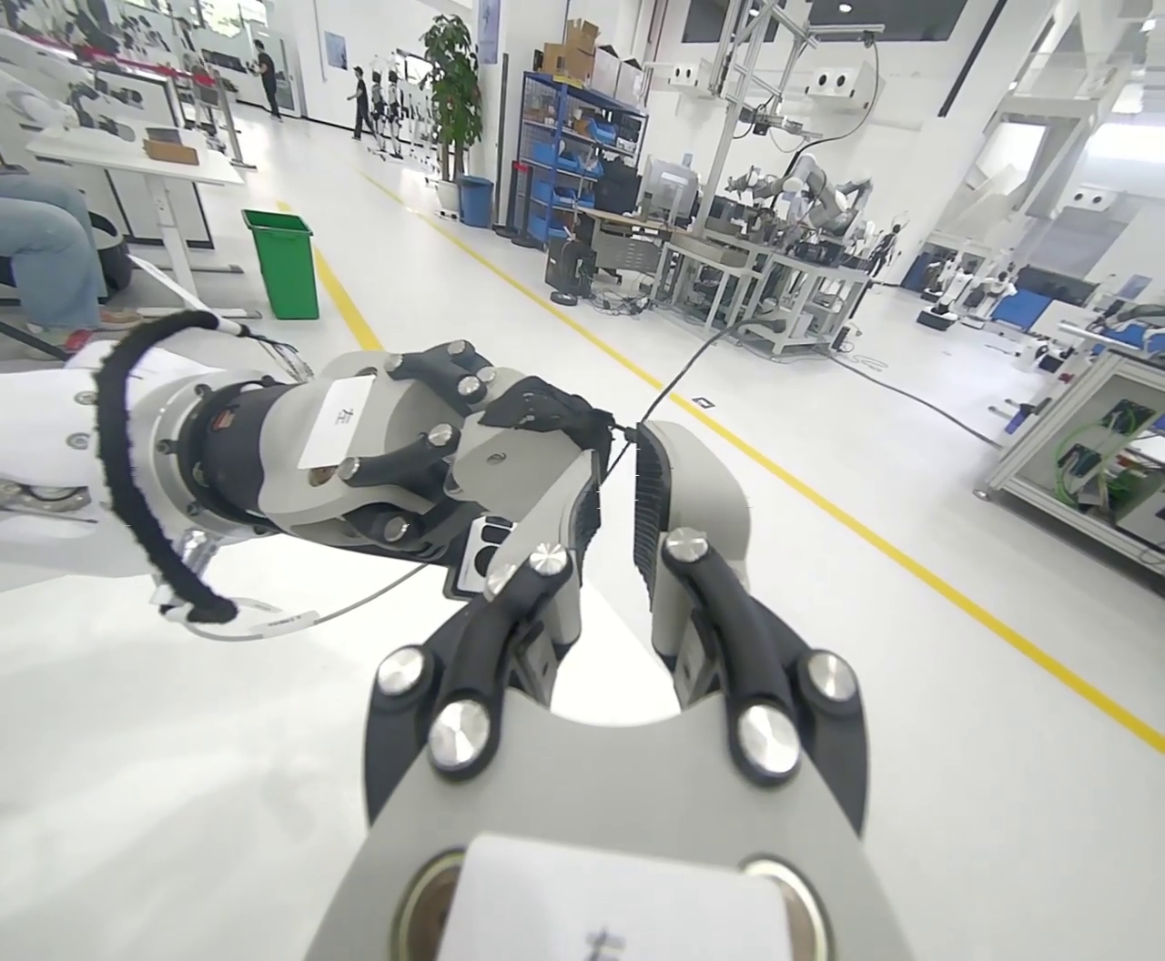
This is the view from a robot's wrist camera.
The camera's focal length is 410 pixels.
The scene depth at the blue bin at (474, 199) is 4.9 metres.
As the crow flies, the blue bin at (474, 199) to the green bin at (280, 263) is 3.5 metres.
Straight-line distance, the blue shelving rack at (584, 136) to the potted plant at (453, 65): 1.7 metres.
